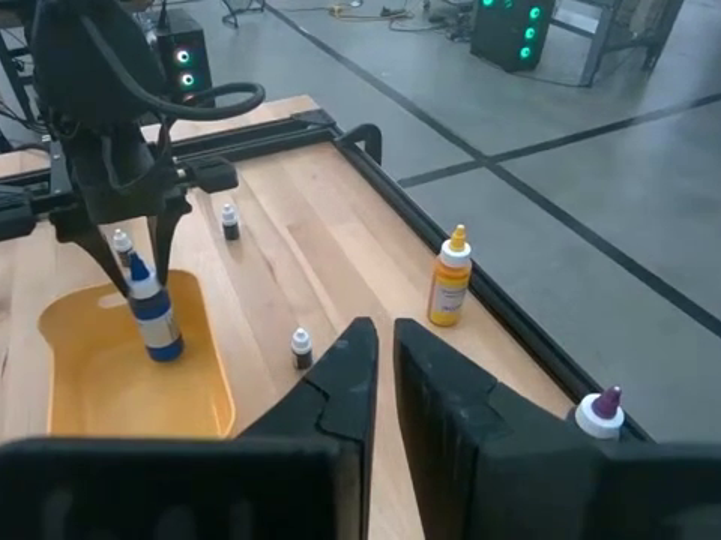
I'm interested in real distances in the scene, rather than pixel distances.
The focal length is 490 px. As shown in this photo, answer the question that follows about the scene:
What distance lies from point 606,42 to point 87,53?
11.553 ft

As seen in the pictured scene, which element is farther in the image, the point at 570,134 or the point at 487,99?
the point at 487,99

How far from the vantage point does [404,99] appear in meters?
3.008

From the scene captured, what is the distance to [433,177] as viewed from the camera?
90.88 inches

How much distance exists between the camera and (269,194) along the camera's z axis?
704 mm

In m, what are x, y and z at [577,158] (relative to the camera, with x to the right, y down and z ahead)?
(1.069, -0.553, 2.466)

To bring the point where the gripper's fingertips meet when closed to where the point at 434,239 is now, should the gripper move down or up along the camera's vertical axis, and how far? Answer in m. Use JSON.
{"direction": "up", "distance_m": 0.056}

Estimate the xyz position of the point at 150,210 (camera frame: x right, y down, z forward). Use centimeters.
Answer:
(-14.7, -4.2, 33.4)

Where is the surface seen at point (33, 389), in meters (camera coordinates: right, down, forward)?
(-0.309, 0.113, 0.443)

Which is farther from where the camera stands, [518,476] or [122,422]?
[122,422]

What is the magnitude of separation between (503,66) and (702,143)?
1431 mm

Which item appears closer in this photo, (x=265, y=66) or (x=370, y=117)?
(x=370, y=117)

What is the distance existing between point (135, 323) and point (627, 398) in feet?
4.593

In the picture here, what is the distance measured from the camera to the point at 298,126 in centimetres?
82.9

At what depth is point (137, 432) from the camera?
412 millimetres

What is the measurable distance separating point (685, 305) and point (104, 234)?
185.9 centimetres

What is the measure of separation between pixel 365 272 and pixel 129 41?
0.367 m

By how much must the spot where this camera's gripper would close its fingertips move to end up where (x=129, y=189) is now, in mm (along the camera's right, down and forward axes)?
(-153, -70, 197)

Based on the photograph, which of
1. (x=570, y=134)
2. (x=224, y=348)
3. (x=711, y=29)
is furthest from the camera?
(x=711, y=29)

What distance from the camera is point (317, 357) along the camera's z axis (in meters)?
0.485

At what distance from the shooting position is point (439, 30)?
4113mm

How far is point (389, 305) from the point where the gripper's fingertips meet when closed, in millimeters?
433

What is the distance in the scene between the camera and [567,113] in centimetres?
287.3

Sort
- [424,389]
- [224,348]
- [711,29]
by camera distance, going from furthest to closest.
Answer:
[711,29] > [224,348] > [424,389]

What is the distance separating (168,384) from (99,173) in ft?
0.714

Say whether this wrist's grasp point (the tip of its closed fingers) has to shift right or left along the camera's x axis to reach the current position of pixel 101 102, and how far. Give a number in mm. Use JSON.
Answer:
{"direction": "left", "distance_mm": 155}

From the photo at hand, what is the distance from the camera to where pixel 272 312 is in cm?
52.9
